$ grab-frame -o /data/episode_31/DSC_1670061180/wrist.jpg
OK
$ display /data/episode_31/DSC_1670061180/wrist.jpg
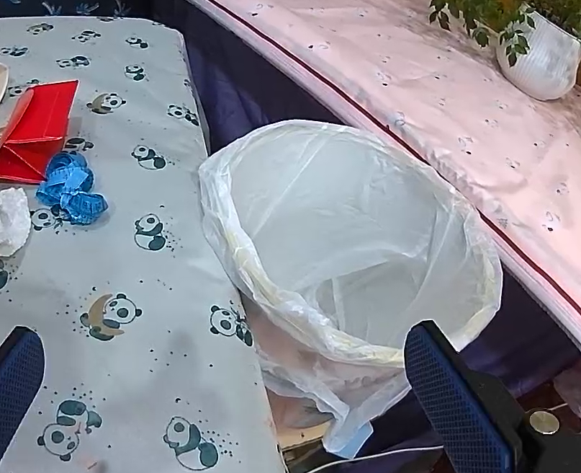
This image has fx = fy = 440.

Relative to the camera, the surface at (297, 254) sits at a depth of 20.8in.
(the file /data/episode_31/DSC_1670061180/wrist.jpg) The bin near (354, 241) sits 19.8in from the camera.
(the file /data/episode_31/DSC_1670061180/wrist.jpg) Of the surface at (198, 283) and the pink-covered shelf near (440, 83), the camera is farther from the pink-covered shelf near (440, 83).
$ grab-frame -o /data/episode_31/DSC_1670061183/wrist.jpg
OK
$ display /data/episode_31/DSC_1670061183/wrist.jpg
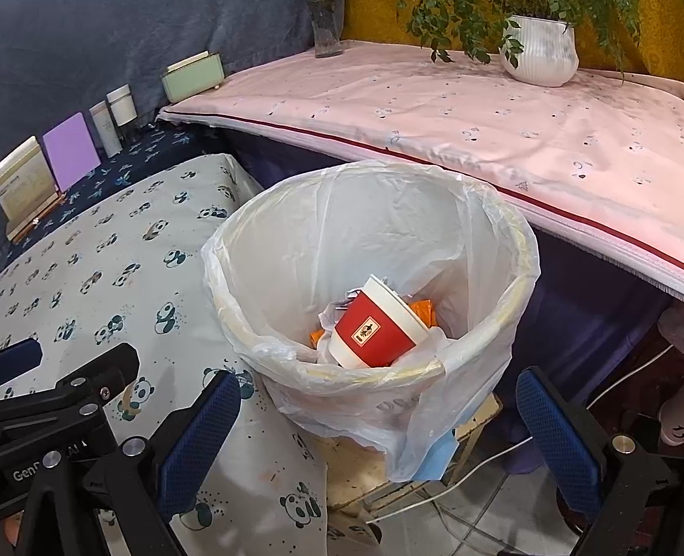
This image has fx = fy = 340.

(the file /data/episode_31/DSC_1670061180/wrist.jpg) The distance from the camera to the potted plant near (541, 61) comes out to 24.0in.
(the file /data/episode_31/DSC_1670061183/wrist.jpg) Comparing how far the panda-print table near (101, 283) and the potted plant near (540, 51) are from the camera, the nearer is the panda-print table.
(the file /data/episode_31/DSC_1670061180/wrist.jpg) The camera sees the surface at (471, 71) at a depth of 25.3in.
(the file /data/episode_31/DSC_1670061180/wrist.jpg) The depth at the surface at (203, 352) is 10.0in.
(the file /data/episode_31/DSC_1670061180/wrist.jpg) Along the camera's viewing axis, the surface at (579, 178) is 20.2in out.
